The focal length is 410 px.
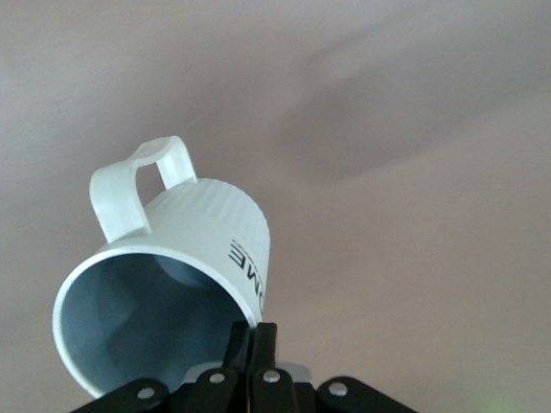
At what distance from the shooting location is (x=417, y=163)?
34.6cm

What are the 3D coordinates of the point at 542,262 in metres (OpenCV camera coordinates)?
(0.260, 0.055, 0.389)

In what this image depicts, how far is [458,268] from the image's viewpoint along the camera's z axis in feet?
1.295

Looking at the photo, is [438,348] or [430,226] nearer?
[430,226]

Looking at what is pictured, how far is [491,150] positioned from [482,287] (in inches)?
5.82

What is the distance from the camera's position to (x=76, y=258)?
402mm

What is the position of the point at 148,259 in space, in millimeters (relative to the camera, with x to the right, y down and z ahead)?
(-72, 30, 234)

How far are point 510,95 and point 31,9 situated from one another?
375 mm

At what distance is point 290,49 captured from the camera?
30.6 centimetres

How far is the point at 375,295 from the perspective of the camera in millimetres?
414

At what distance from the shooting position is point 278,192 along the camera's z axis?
1.192ft

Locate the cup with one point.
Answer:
(196, 235)

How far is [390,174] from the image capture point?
0.351 meters

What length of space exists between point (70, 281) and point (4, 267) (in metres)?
0.316

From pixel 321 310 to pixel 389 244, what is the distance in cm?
10.2

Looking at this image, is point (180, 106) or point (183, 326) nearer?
point (183, 326)

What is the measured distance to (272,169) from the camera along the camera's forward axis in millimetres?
353

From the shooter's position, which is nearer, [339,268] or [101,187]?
[101,187]
